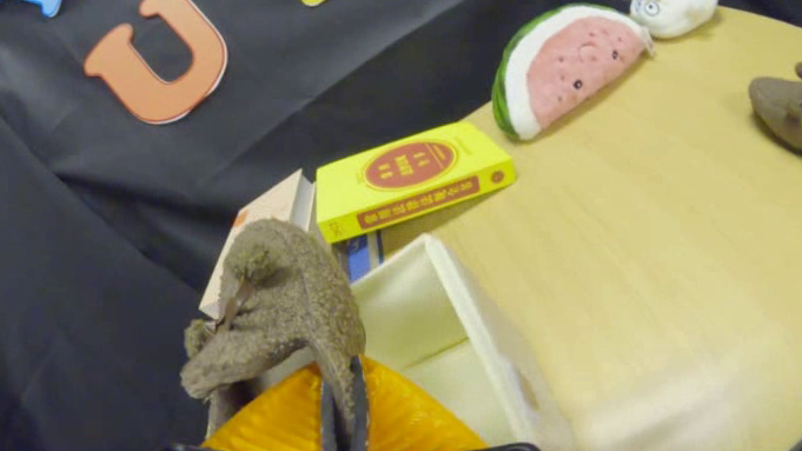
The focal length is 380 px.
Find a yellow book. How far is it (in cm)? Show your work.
Pixel: (413, 179)
Opposite edges: (316, 208), (499, 148)
Size in the image = sqrt((499 - 316)^2 + (208 - 148)^2) = 193 px
True size ≈ 26.9 cm
Distance from the camera = focal length * true size / size in the image = 380 * 26.9 / 193 = 53.0 cm
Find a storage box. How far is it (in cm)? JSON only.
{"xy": [470, 324], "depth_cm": 17.7}
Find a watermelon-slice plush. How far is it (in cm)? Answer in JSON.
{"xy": [565, 68], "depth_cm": 45.9}
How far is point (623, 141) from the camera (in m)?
0.40
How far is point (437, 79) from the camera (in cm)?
76.5
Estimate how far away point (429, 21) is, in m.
0.70
